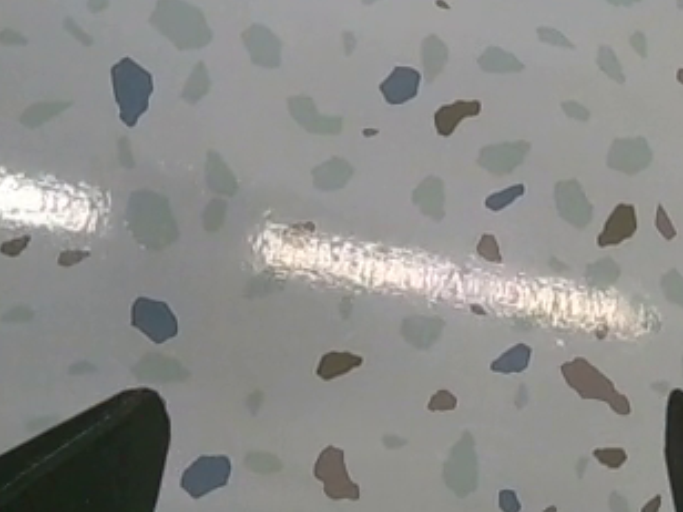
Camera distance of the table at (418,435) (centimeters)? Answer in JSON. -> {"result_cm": 28.9}
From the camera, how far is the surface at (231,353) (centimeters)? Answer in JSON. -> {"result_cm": 28.2}
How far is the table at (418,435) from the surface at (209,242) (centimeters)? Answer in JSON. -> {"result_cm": 9.3}
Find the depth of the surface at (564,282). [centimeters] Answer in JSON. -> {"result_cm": 30.5}
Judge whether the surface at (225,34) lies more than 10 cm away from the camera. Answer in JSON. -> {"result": true}
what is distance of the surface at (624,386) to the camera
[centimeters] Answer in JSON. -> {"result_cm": 30.4}
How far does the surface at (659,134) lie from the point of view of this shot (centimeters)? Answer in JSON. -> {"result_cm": 31.8}
